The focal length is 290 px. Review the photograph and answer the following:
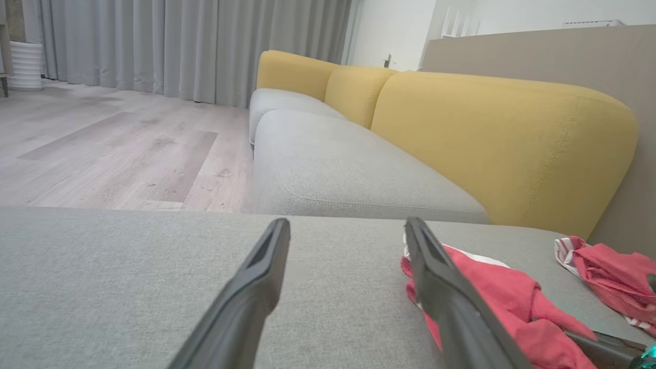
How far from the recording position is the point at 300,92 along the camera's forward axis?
8.805 ft

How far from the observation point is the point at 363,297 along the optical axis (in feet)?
0.865

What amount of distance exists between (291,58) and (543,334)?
9.018ft

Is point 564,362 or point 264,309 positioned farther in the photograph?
point 564,362

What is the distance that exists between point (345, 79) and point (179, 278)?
2143 millimetres

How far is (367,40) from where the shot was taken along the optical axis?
2.751 m

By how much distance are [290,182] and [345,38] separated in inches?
127.18

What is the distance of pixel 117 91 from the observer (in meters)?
2.935

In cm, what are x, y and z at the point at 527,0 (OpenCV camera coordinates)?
(98.1, -91.0, 140.8)

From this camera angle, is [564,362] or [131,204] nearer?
[564,362]

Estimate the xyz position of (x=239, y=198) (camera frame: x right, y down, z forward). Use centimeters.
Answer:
(-37.4, 5.9, 126.8)

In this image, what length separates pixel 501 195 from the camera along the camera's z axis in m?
0.754

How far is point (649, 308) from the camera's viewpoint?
0.932 feet

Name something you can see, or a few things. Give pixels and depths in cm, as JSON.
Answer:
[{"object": "yellow backrest", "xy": [501, 136], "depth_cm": 78.2}, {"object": "garment", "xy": [501, 287], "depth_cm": 26.0}, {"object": "pale wood floor", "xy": [82, 136], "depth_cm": 162.6}]

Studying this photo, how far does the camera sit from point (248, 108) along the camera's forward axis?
343.5 cm

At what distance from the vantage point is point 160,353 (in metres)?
0.184

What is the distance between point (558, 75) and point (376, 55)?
5.675 ft

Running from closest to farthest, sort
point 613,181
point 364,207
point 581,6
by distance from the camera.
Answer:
1. point 364,207
2. point 613,181
3. point 581,6
